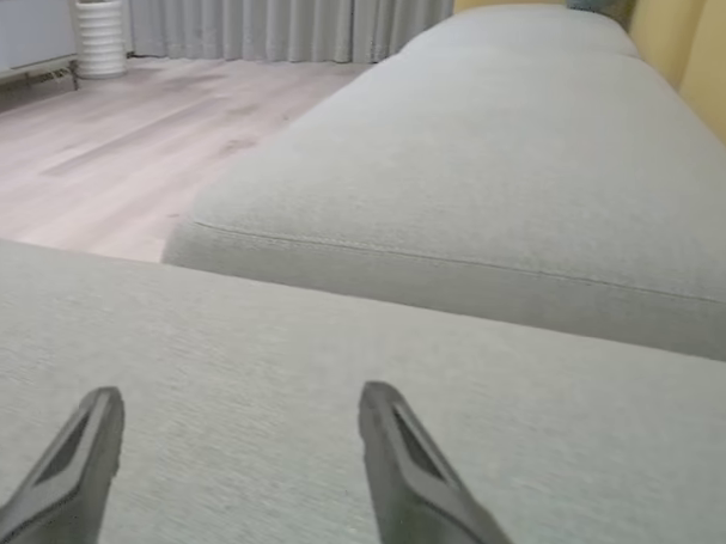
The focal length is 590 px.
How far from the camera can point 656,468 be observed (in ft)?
0.735

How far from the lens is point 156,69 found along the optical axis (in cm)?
353.9

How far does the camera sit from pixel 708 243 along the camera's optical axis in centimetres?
51.6

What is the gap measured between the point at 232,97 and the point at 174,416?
2.738m

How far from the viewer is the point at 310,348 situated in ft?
0.931

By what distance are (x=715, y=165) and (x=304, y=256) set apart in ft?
1.477

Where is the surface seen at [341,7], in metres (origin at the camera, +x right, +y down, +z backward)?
(-0.145, -1.489, -3.613)

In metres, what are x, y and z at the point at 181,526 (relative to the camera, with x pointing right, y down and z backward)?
(-0.056, 0.081, -0.172)

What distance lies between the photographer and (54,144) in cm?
203.3

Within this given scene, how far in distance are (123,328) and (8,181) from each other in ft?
5.522

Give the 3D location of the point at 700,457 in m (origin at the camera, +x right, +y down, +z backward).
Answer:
(0.120, 0.068, -0.233)

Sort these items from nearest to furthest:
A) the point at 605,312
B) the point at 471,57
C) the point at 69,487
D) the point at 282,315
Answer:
the point at 69,487 < the point at 282,315 < the point at 605,312 < the point at 471,57

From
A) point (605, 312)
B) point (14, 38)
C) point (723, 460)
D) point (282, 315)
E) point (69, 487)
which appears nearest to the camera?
point (69, 487)

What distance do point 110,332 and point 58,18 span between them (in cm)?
306.7

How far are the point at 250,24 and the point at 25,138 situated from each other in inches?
78.61

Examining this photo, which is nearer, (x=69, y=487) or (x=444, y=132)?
(x=69, y=487)

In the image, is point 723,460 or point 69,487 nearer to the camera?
point 69,487

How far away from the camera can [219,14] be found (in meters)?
3.744

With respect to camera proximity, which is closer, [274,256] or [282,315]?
[282,315]

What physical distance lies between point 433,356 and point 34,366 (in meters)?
0.187

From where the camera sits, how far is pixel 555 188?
569 mm

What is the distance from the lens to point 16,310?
0.297m

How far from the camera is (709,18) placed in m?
1.243
